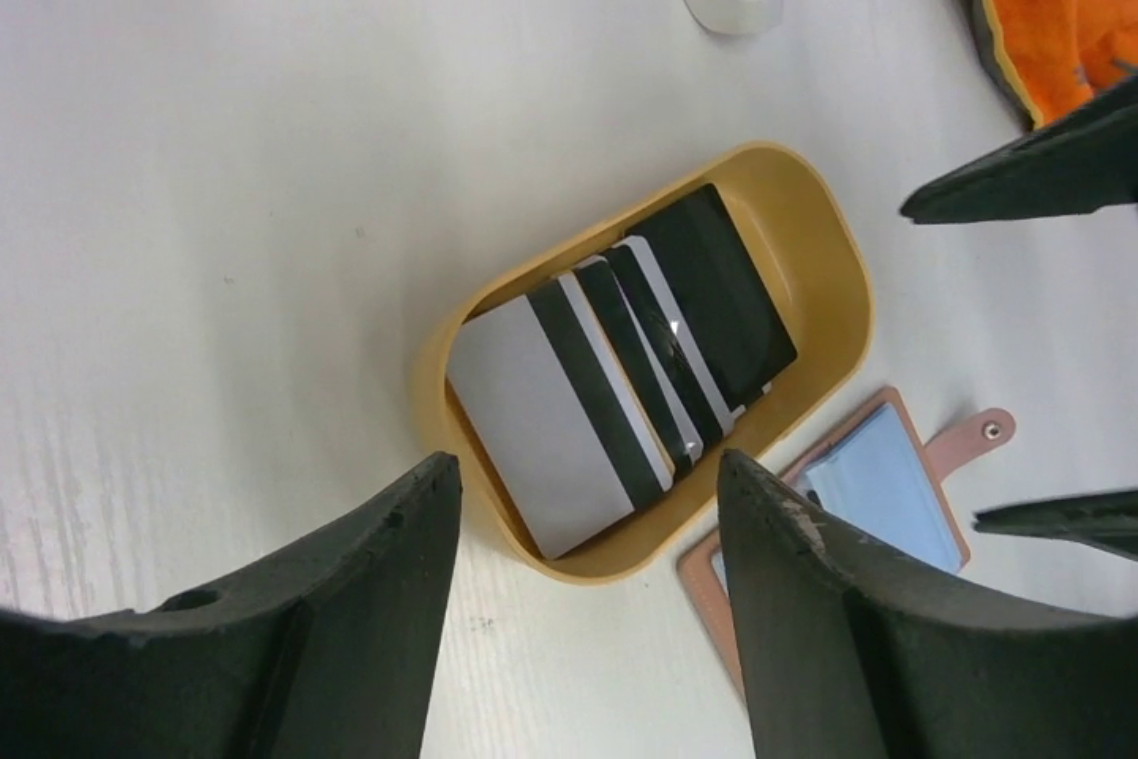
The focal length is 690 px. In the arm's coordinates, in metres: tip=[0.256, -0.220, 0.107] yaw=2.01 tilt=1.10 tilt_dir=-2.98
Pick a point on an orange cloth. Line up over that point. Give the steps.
Orange cloth: at (1070, 43)
Where the gripper would land: (451, 474)
Error right in the image ~ 0.362 m
Error up in the image ~ 0.258 m
Image right, in the arm's axes = (cos(yaw), sin(yaw)) = (cos(2.01), sin(2.01)) = (-0.425, 0.905)
Image up, in the arm's axes = (-sin(yaw), cos(yaw)) = (-0.905, -0.425)
Move = error right * image right + error up * image up = 0.362 * (-0.425, 0.905) + 0.258 * (-0.905, -0.425) = (-0.387, 0.218) m
Goal = tip + move = (0.256, -0.220) + (-0.387, 0.218) = (-0.131, -0.002) m
Length of the move = sqrt((-0.387)**2 + 0.218**2) = 0.444 m
Lined up before moving (within 0.02 m)? 0.444 >= 0.02, so no
